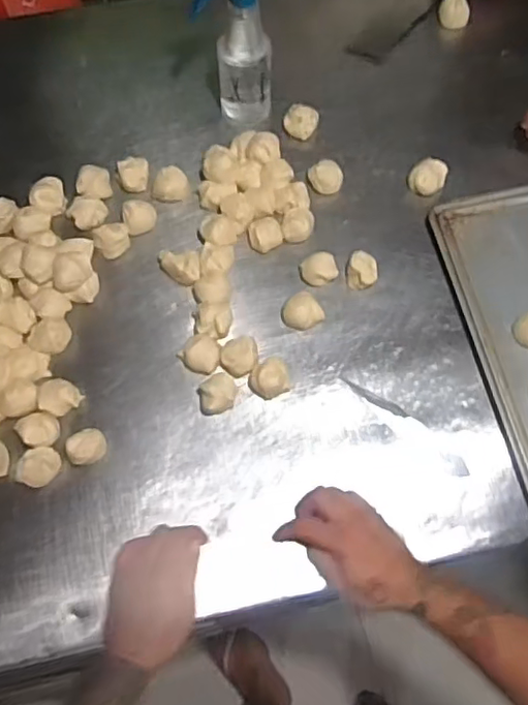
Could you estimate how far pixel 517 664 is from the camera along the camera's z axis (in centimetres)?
51.1

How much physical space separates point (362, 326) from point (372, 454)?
0.155 metres

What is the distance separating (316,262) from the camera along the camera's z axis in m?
0.750

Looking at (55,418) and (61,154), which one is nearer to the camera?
(55,418)

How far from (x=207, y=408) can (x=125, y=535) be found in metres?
0.160

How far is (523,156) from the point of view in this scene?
2.710 feet

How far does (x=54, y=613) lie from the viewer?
0.660 metres

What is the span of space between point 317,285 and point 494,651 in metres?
0.421

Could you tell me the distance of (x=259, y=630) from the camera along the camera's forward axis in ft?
4.689

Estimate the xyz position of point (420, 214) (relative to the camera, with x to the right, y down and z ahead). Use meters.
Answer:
(0.206, -0.183, 0.801)

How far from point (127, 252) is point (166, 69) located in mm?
286

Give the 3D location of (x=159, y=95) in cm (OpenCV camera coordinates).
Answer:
(-14.5, -36.0, 85.0)

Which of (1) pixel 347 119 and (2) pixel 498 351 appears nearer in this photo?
(2) pixel 498 351

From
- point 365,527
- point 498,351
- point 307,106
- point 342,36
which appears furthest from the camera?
point 342,36

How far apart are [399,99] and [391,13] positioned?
7.37 inches

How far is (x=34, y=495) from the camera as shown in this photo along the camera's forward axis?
0.696 metres

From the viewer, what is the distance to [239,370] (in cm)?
71.9

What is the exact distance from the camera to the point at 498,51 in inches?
34.56

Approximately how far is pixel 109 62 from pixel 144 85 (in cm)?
7.0

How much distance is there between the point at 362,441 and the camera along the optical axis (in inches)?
28.03

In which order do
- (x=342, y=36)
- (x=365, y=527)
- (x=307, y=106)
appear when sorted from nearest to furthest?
(x=365, y=527) < (x=307, y=106) < (x=342, y=36)

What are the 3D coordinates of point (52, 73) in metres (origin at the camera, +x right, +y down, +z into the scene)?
(-0.304, -0.403, 0.880)

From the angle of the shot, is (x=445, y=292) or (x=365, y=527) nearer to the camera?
(x=365, y=527)
